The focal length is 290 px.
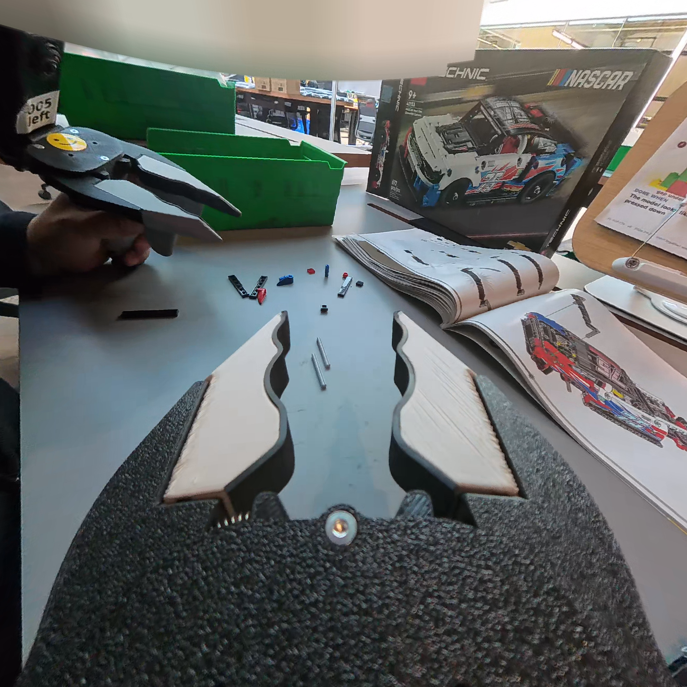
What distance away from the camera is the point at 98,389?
212mm

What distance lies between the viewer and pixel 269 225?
47.9 cm

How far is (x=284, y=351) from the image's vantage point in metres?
0.138

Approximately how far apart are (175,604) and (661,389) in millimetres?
407

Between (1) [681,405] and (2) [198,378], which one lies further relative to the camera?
(1) [681,405]

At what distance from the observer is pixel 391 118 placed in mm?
621

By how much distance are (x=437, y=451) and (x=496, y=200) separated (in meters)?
0.568

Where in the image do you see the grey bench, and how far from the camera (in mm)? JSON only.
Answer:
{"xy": [111, 371], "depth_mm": 225}

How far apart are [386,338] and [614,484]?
0.661 feet

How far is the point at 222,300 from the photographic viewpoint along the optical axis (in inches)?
12.39

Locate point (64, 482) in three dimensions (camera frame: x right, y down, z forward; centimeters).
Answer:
(-15.8, 7.9, 16.3)

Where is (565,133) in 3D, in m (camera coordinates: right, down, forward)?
(0.309, -0.293, 0.402)

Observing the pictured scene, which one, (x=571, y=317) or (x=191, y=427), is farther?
(x=571, y=317)

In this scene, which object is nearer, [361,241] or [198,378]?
[198,378]

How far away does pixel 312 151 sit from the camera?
0.562 metres

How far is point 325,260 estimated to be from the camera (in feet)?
1.367

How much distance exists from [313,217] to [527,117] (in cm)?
35.5

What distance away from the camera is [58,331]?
250mm
